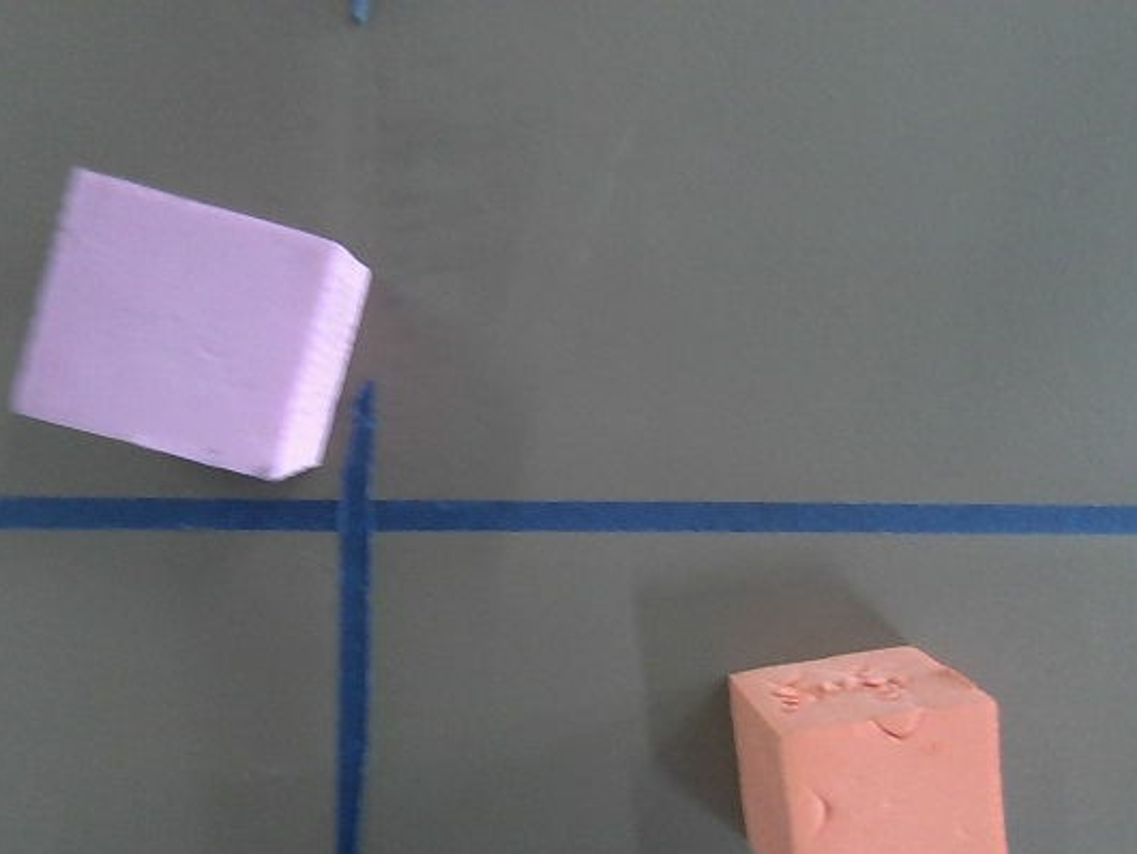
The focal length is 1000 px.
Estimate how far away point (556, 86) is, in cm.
29.3
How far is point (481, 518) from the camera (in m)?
0.30
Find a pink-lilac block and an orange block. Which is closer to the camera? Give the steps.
Pink-lilac block: pixel (192, 322), depth ~ 23.3 cm
Orange block: pixel (872, 790), depth ~ 26.4 cm
Compare the depths: 23.3 < 26.4
Closer to the camera: pink-lilac block
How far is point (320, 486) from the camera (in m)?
0.30
